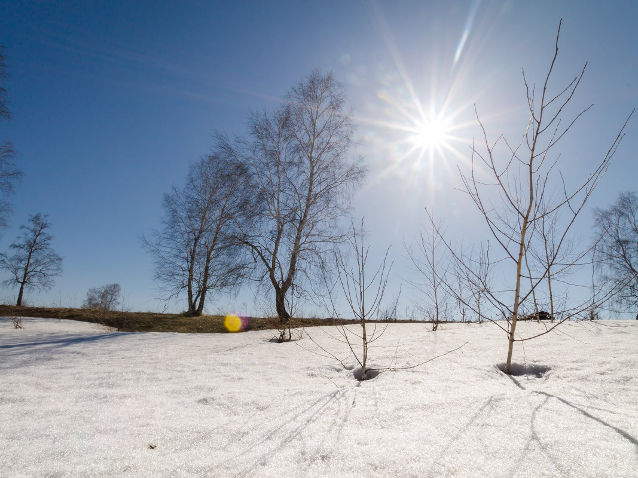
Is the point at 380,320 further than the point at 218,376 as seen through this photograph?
Yes

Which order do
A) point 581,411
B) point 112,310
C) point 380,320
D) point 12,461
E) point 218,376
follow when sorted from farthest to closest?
point 112,310 → point 380,320 → point 218,376 → point 581,411 → point 12,461

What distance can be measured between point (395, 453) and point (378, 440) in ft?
0.57

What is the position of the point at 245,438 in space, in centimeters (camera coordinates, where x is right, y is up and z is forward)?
(-41, -110, 178)

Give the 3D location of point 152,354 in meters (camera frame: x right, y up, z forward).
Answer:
(-2.06, -1.43, 4.00)

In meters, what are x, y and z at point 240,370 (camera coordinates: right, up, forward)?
(-0.83, -1.37, 3.38)

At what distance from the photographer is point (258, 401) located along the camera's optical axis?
2.37m

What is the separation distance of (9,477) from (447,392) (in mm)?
2506

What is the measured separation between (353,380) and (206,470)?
1.82 m

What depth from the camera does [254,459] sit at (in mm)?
1541

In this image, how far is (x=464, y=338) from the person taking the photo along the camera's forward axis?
169 inches

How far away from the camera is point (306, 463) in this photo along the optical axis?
151 cm

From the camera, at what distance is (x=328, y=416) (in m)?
2.06

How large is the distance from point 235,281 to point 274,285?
124 cm

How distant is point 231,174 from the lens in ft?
35.6

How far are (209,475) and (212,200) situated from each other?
40.9 ft

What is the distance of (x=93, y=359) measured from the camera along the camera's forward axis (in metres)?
3.61

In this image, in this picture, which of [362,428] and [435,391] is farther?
[435,391]

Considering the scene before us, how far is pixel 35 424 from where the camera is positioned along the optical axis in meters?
1.92

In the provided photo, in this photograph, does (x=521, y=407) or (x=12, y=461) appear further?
(x=521, y=407)

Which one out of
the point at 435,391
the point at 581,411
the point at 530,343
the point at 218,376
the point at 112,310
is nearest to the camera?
the point at 581,411

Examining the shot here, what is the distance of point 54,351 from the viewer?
13.0 ft

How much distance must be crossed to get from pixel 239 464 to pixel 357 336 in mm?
3809
